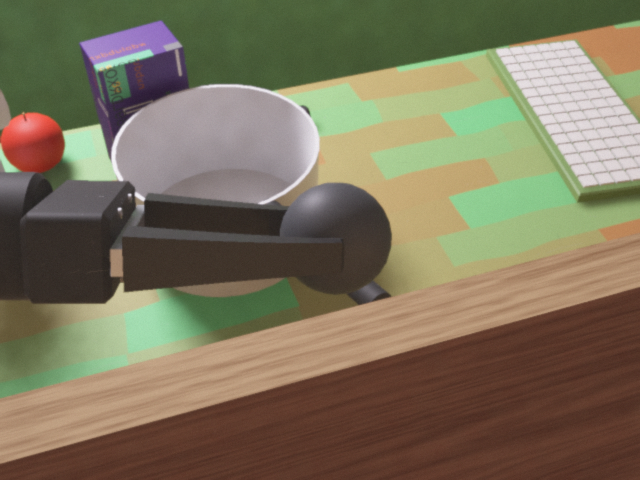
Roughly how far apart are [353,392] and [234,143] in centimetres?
68.0

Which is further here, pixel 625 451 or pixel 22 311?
pixel 22 311

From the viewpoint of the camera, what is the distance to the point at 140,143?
0.815 metres

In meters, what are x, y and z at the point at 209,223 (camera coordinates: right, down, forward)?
(-0.059, -0.009, 0.419)

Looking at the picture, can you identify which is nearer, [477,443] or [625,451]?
[477,443]

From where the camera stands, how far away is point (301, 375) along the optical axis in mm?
216

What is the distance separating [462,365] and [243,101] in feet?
2.114

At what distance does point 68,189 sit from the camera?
39.1 cm

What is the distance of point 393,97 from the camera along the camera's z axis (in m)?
1.010

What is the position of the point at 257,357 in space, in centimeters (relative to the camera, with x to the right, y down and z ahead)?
(-1.8, 3.3, 22.0)

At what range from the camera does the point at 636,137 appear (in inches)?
36.28

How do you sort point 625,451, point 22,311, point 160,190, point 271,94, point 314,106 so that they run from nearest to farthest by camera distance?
point 625,451
point 22,311
point 271,94
point 160,190
point 314,106

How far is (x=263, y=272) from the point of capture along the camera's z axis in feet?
1.163

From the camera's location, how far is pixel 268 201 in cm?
70.3

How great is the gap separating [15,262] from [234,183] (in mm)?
541

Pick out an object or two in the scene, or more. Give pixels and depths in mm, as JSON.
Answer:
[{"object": "keyboard", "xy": [574, 116], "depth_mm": 951}]

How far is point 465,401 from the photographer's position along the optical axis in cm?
25.2

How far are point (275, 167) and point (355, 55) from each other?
0.605m
